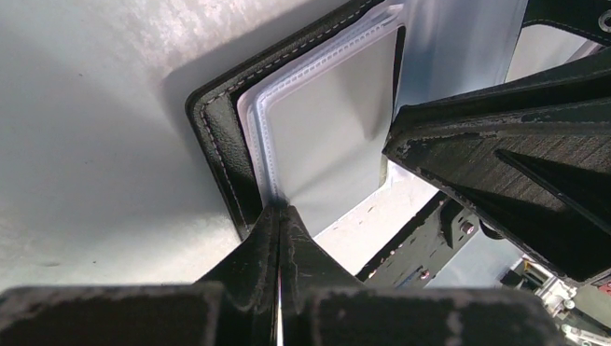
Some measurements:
Which one's nearer, the spot at pixel (395, 188) or the spot at pixel (492, 1)? The spot at pixel (492, 1).
The spot at pixel (395, 188) is how far from the spot at pixel (429, 232) in cm? 9.4 cm.
Depth estimate for the spot at pixel (261, 182), please. (in cm) 13.4 cm.
Ranking the spot at pixel (132, 18) and the spot at pixel (349, 141) by distance from the camera, which comes out farther? The spot at pixel (349, 141).
Give the depth of the spot at pixel (179, 173) relative to the camera. (in cm) 11.7 cm.
What distance separates the spot at pixel (429, 232) from the camera in cm? 29.7 cm.
